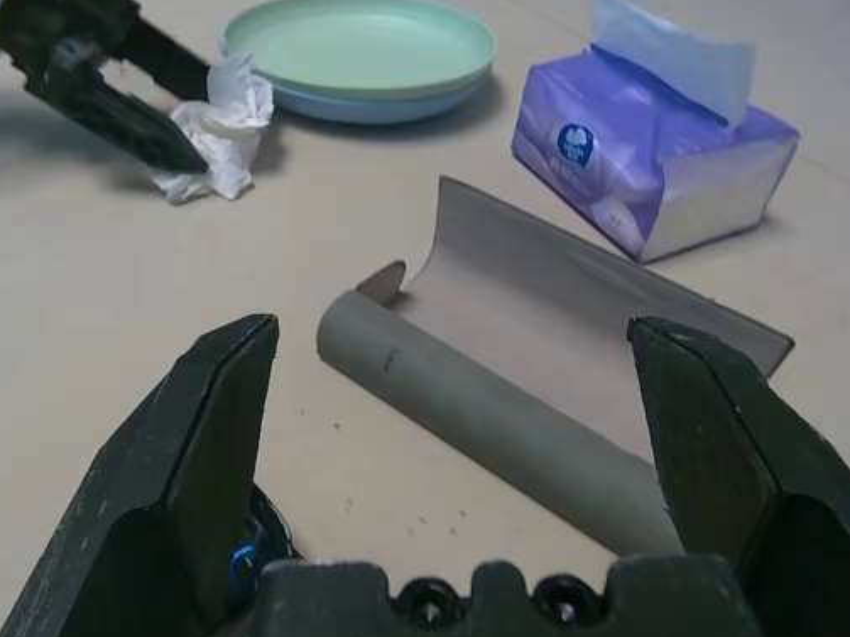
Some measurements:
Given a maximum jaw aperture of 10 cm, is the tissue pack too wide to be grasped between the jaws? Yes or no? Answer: Yes
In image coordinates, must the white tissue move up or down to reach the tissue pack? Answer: Down
